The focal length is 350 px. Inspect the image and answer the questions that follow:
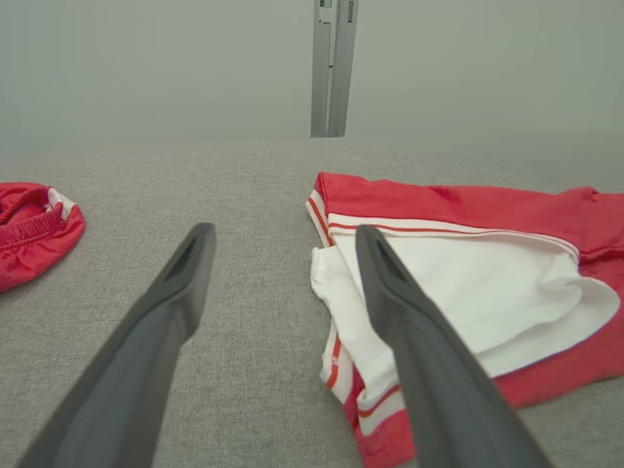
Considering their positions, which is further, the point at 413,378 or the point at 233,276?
the point at 233,276

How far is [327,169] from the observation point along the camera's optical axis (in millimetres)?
370

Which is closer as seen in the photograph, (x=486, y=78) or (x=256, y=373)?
(x=256, y=373)

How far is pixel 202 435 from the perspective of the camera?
171mm

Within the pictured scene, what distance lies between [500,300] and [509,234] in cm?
5.9

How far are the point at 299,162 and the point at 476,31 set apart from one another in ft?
1.82

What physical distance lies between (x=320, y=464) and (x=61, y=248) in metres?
0.23

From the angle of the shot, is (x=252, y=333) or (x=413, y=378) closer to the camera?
(x=413, y=378)

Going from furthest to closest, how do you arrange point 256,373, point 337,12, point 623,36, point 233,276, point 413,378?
1. point 623,36
2. point 337,12
3. point 233,276
4. point 256,373
5. point 413,378

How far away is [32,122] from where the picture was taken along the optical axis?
2.155ft

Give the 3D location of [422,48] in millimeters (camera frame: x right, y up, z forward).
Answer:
(217, 367, 696)

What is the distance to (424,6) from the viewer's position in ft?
2.13

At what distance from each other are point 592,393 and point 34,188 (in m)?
0.42

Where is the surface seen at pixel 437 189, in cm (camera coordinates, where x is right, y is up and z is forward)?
(10.3, 3.7, 30.2)

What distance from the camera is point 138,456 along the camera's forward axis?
2.33 inches

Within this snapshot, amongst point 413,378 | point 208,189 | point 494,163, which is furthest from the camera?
point 494,163

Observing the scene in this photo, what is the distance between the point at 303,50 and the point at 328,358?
2.081 feet

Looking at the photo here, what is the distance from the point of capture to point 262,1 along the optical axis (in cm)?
60.3

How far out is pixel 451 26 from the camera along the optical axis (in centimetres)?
67.8

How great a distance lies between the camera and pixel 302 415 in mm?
182

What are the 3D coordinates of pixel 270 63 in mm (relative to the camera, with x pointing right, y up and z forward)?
(-83, 339, 669)

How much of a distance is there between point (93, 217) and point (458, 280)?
299mm

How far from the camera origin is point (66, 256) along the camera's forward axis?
25.1cm
